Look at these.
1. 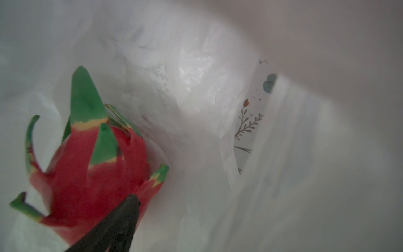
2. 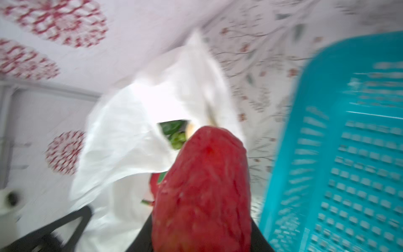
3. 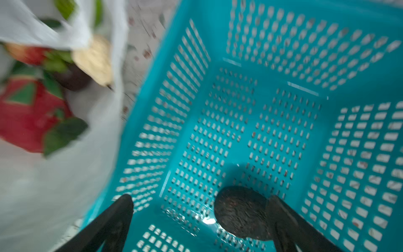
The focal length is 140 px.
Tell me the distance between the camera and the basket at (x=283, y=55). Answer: 19.1 cm
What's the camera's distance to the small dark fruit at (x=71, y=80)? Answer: 26.5 cm
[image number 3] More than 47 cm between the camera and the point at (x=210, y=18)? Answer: No
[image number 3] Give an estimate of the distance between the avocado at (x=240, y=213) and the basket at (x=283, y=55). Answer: 20.1 cm
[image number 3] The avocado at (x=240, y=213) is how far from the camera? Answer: 17.3 cm
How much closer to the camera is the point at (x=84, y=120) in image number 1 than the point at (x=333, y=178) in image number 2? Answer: 5.4 cm
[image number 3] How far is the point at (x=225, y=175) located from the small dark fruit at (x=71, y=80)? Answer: 32.3 cm
